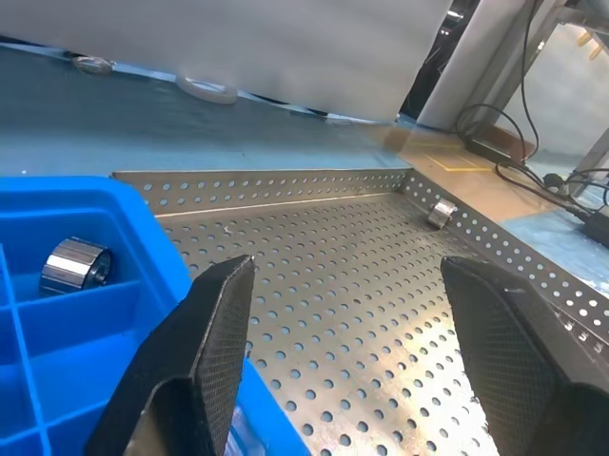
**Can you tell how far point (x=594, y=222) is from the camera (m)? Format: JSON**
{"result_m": 0.683}

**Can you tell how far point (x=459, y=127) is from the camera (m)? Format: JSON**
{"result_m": 1.035}

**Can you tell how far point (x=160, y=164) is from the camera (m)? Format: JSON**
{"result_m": 0.359}

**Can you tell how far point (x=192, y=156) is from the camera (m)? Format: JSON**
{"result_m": 0.398}

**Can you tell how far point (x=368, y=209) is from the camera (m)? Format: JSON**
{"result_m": 0.452}

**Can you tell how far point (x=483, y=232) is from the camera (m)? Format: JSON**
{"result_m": 0.470}

